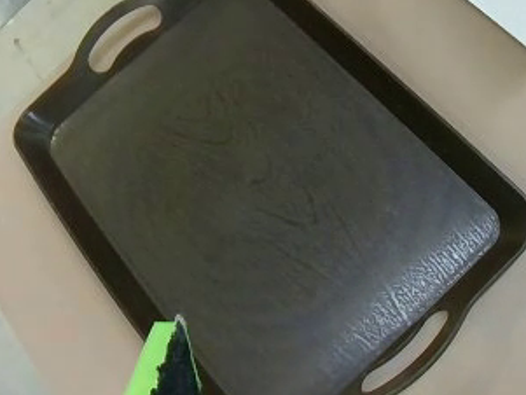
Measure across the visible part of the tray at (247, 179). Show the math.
True size ~ 29.2 cm
Edge pixels: (132, 324), (387, 70)
Apparent size = sqrt((387 - 132)**2 + (324 - 70)**2) = 360 px
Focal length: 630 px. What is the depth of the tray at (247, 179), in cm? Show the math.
Distance = focal length * true size / apparent size = 630 * 29.2 / 360 = 51.1 cm
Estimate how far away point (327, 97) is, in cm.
53.8
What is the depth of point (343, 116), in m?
0.529
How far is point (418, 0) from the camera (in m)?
0.563
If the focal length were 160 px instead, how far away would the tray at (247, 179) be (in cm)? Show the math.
Distance = focal length * true size / apparent size = 160 * 29.2 / 360 = 13.0 cm
